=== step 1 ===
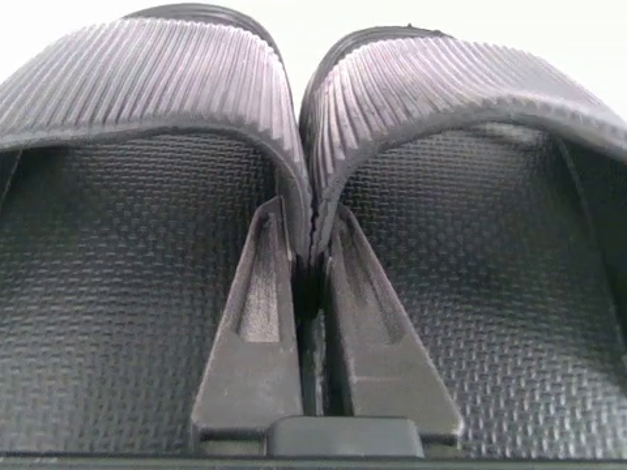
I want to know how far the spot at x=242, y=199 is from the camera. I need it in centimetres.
14.9 centimetres
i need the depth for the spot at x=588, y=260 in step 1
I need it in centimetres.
16.1 centimetres
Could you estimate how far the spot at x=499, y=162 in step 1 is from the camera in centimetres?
17.4 centimetres
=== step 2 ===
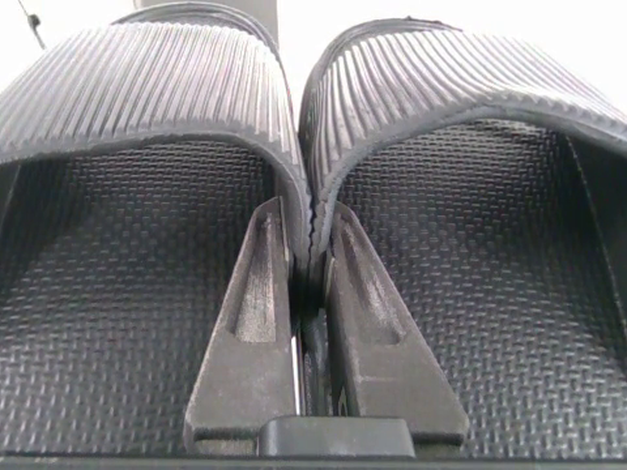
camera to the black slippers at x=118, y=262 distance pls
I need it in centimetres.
11.7 centimetres
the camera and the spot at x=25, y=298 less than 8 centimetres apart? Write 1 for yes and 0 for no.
0
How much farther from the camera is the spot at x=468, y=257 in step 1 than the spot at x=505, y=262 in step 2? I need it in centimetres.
2.6 centimetres
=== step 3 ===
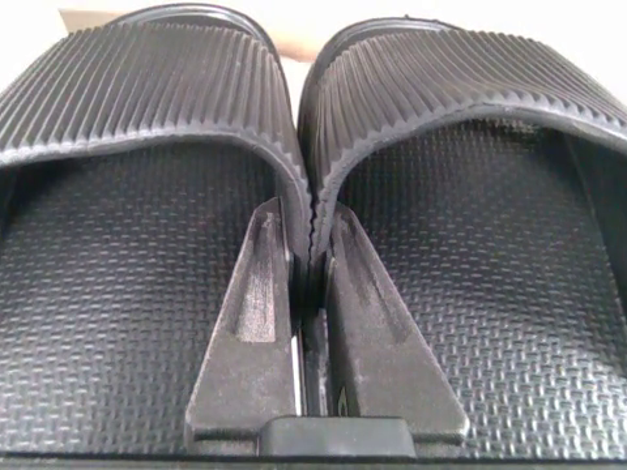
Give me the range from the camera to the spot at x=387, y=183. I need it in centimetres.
16.5 centimetres
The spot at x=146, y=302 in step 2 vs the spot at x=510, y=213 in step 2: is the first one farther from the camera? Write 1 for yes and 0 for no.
0
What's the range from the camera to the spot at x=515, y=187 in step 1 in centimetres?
17.0 centimetres
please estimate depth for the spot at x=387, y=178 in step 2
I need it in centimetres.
13.3 centimetres
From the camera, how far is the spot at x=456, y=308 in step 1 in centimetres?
14.5 centimetres
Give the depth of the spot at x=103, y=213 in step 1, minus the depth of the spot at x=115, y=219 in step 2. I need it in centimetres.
2.2 centimetres
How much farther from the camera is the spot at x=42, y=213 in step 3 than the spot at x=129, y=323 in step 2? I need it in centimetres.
3.6 centimetres
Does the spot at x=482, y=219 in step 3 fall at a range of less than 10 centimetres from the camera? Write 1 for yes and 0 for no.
0
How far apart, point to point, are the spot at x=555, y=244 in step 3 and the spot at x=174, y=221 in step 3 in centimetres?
13.9 centimetres
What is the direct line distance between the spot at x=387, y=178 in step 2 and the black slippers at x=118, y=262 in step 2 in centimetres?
8.3 centimetres
